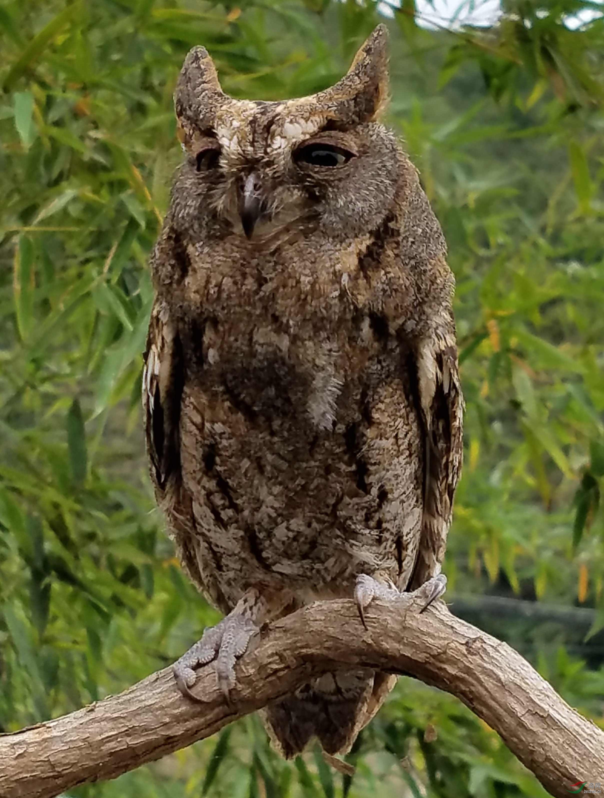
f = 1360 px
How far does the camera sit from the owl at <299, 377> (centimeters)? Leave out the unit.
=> 38.2
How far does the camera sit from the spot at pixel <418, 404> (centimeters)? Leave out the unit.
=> 40.7
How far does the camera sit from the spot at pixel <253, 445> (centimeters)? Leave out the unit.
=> 39.9
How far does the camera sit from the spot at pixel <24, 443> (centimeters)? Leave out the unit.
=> 51.5
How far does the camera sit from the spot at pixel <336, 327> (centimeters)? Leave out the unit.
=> 38.0
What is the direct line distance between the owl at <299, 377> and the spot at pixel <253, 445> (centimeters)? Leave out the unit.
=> 2.9
